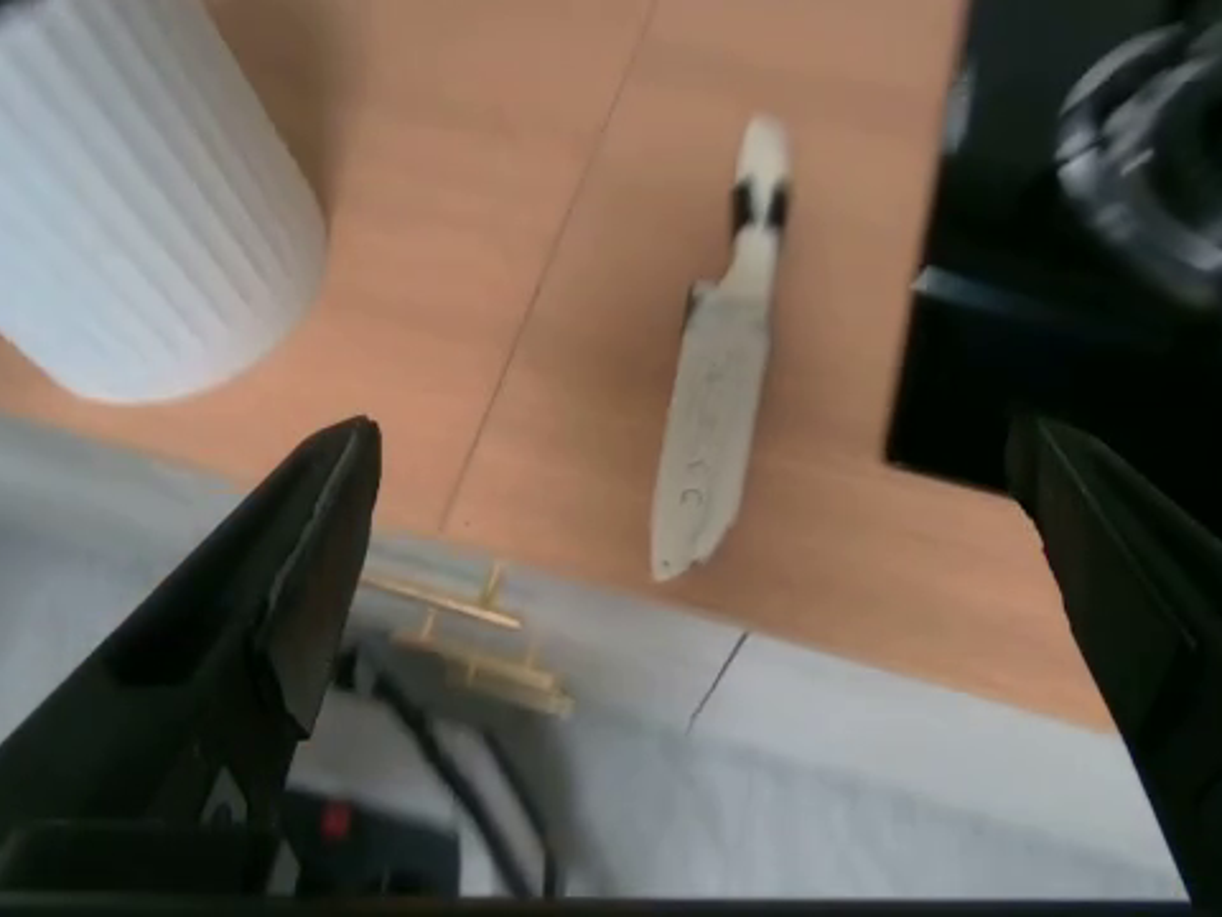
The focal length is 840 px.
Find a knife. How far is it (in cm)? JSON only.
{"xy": [714, 419], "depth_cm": 38.0}
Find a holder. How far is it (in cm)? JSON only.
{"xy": [82, 217], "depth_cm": 30.9}
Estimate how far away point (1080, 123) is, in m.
0.454
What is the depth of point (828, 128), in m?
0.456
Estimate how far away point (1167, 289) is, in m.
0.418
